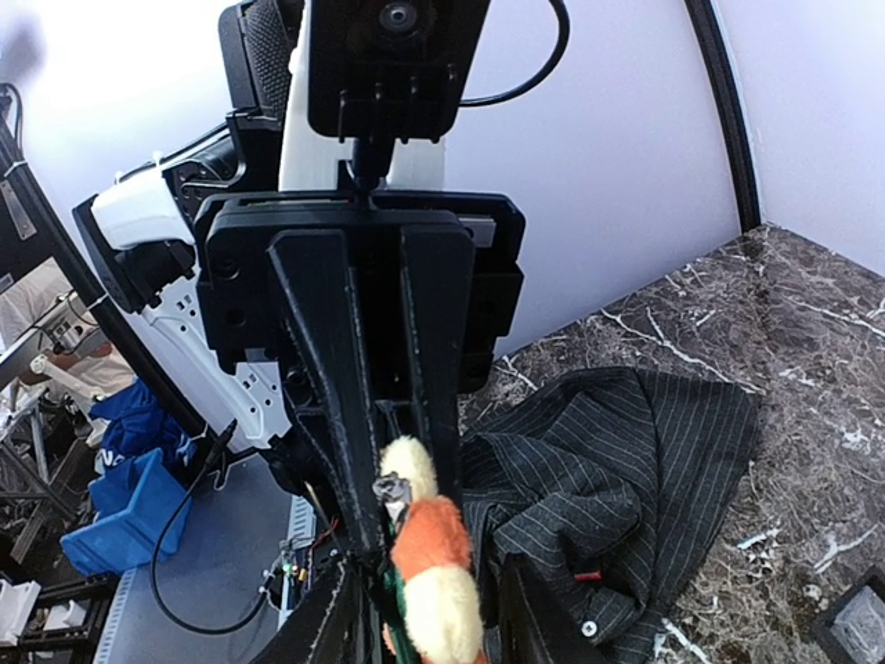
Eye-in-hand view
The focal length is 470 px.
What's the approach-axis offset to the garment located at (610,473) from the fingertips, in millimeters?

about 217 mm

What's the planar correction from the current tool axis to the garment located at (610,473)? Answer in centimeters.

right by 14.9 cm and down by 17.6 cm

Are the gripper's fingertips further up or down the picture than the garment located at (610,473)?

down

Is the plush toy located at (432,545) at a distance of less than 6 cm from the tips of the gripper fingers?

yes

